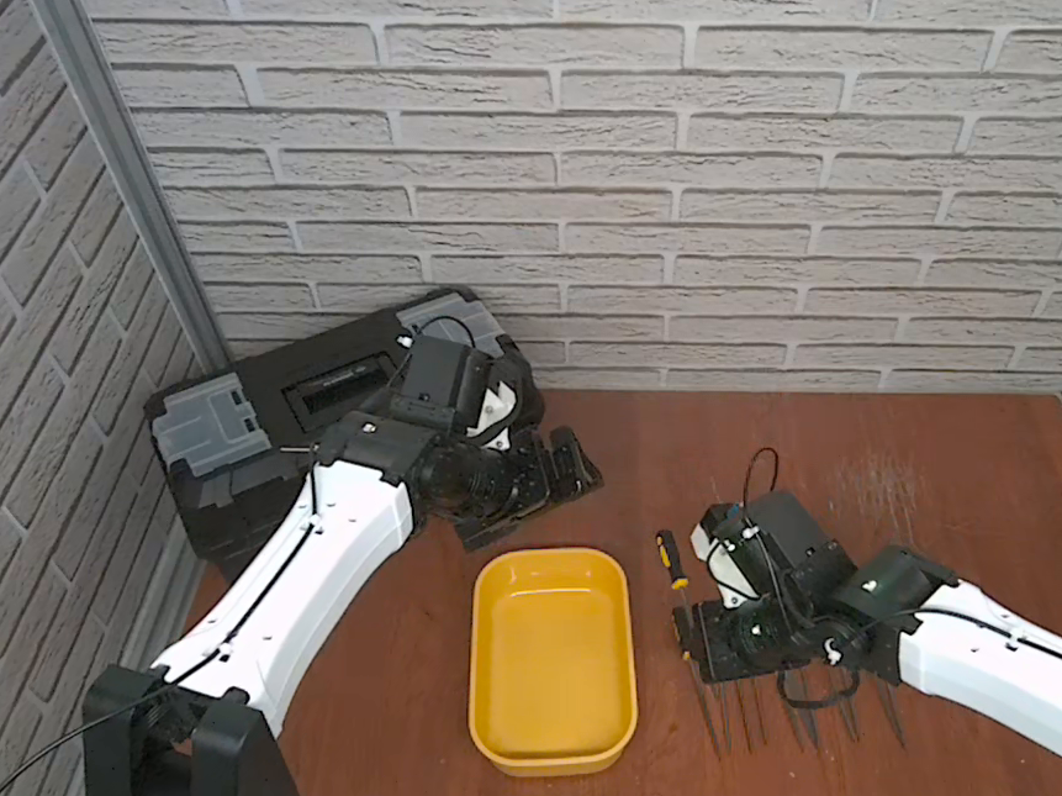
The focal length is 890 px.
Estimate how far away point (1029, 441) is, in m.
1.203
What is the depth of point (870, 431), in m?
1.196
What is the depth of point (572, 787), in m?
0.892
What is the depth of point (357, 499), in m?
0.562
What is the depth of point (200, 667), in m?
0.462
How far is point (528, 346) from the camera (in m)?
1.209
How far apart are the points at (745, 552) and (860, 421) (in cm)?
61.4
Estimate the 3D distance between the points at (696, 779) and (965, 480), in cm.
53.0
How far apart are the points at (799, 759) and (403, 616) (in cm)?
45.8
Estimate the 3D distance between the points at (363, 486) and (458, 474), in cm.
9.3
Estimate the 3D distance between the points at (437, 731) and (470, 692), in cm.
7.5
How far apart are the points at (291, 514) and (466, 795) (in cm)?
44.5
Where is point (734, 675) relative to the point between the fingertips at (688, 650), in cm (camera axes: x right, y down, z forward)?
2.9, 0.1, -10.1
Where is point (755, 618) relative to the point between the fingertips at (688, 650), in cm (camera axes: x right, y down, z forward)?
4.2, -4.9, -12.6
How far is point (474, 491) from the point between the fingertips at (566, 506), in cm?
15.4
